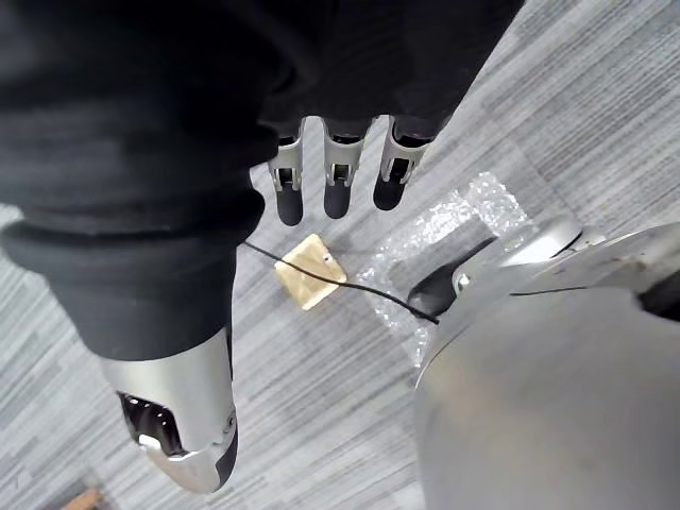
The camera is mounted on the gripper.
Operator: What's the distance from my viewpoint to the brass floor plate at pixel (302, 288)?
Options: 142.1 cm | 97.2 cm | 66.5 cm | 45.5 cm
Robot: 66.5 cm
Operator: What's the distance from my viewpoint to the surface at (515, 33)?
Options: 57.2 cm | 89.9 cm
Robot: 57.2 cm
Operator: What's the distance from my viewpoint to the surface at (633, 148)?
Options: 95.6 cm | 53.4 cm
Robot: 53.4 cm
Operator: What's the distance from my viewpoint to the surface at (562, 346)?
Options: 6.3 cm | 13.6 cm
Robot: 13.6 cm
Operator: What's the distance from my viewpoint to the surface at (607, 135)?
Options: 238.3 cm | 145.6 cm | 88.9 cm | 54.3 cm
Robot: 54.3 cm
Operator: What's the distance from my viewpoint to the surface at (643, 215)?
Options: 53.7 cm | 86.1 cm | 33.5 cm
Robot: 53.7 cm
